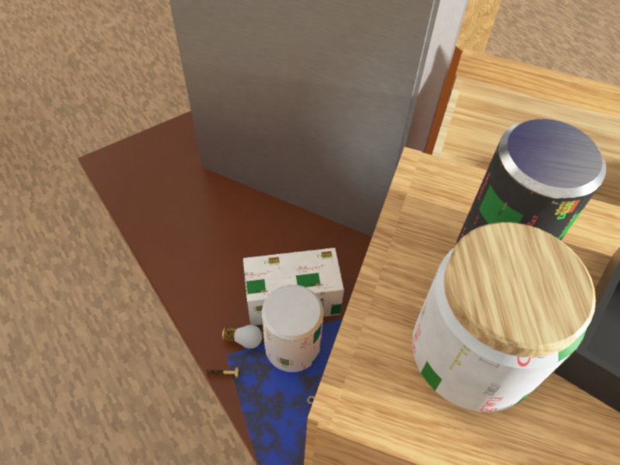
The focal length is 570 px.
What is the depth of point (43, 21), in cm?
263.2
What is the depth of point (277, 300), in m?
0.687
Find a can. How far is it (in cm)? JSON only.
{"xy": [292, 327], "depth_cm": 66.7}
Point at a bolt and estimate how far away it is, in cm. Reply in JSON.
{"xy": [225, 372], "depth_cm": 73.8}
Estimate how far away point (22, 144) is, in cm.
220.0
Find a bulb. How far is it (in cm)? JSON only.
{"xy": [244, 335], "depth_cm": 74.7}
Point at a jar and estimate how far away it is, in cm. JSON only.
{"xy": [501, 315], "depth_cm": 30.8}
